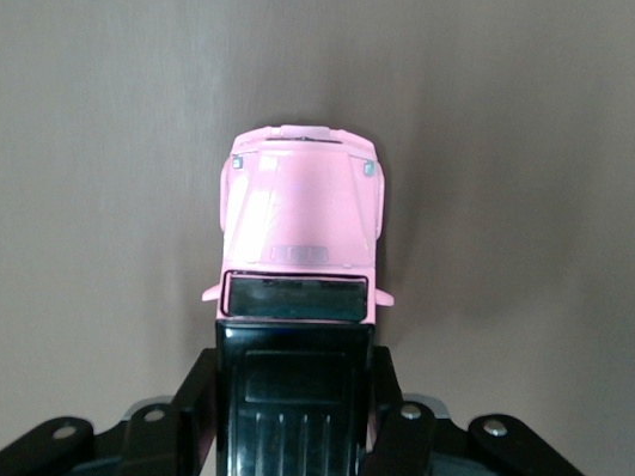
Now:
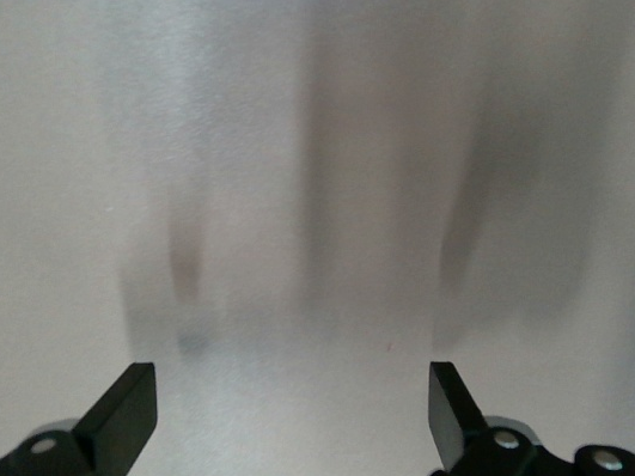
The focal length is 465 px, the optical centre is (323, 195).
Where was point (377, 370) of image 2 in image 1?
out of view
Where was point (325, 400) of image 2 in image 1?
out of view
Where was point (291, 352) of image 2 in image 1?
out of view
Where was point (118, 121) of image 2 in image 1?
out of view
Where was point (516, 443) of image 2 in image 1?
on the gripper
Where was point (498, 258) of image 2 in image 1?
out of view
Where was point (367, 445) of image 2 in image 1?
out of view
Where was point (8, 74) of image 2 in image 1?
out of view
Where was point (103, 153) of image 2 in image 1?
out of view
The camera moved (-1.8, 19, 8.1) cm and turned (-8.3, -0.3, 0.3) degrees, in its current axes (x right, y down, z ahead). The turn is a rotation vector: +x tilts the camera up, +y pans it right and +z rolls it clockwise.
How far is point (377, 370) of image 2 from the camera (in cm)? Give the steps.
Match in image 1: out of view, so can't triangulate
Depth ≈ 17.6 cm
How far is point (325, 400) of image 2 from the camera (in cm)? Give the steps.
Match in image 1: out of view, so can't triangulate
Depth ≈ 17.9 cm
